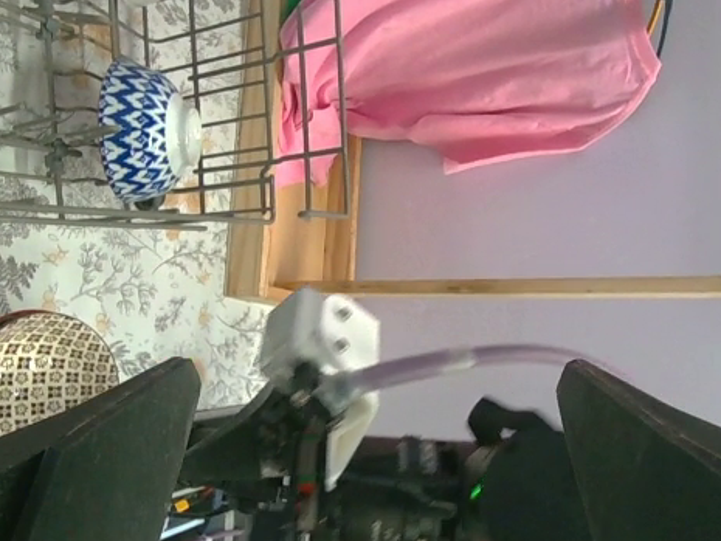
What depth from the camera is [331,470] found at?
255 millimetres

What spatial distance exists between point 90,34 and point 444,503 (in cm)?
53.2

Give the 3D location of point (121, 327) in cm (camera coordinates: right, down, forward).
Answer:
(-23.6, 5.7, 60.4)

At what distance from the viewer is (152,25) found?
0.647 m

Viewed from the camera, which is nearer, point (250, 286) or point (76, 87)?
point (76, 87)

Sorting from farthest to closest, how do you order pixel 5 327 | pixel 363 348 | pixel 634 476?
pixel 5 327 > pixel 363 348 > pixel 634 476

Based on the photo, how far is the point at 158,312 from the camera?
0.647 metres

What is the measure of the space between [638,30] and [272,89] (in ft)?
1.457

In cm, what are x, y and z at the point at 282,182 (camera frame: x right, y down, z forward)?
(-10.4, -11.8, 82.8)

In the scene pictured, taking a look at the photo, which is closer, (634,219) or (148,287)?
(148,287)

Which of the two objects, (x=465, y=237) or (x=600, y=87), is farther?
(x=465, y=237)

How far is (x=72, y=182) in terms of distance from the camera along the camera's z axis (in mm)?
556

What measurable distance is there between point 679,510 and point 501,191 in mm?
807

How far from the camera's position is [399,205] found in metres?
0.944

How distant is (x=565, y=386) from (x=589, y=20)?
703 mm

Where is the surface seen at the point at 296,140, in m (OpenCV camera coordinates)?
(-0.084, -0.173, 0.820)

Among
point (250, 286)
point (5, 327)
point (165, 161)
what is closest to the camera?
point (5, 327)

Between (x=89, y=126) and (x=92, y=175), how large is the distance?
0.045m

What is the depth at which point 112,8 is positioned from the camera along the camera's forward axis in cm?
51.0

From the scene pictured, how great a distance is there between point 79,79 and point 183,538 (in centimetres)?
48.8

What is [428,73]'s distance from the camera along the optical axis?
85.0 cm

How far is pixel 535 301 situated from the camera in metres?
0.827

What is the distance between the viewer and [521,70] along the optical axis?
799 millimetres
